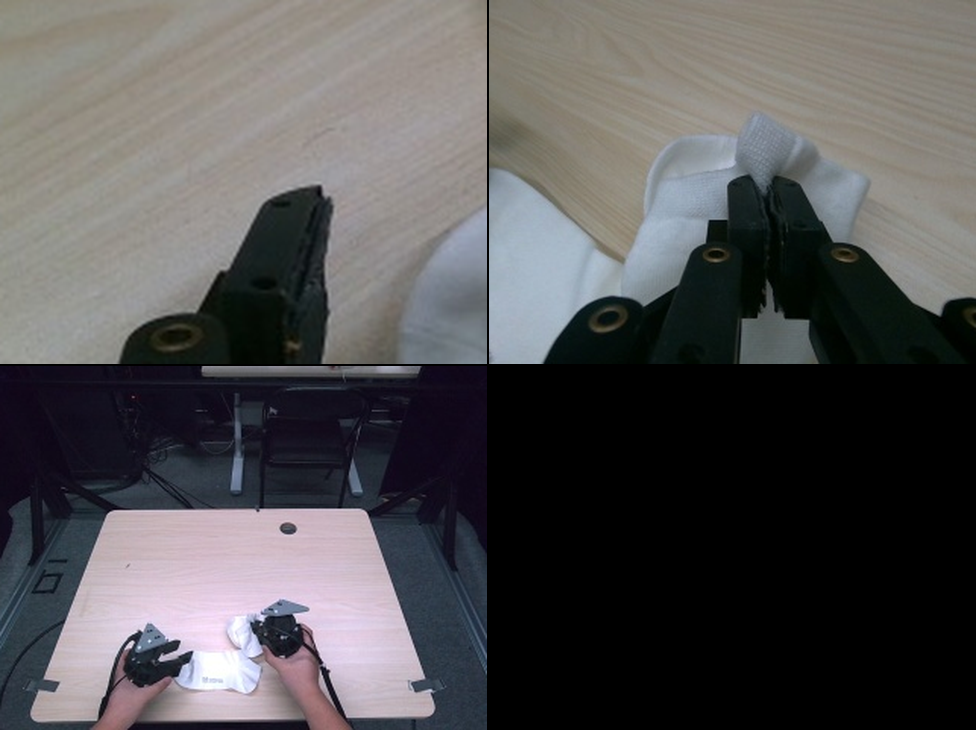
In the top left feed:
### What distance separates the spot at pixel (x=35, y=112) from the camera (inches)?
I'd say 6.5 in.

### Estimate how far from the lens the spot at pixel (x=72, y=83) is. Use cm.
The spot at pixel (x=72, y=83) sits about 16.9 cm away.

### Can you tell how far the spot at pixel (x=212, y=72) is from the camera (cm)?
16.7 cm from the camera.

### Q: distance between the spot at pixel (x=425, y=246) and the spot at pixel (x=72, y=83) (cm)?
Around 9.7 cm, point to point.

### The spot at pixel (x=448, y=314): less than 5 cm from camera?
no

